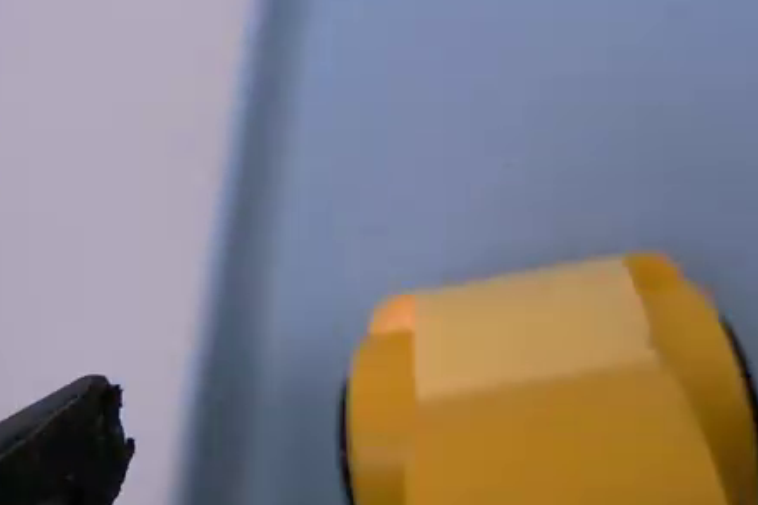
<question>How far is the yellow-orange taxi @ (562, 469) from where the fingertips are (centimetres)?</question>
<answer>Approximately 2.2 centimetres.</answer>
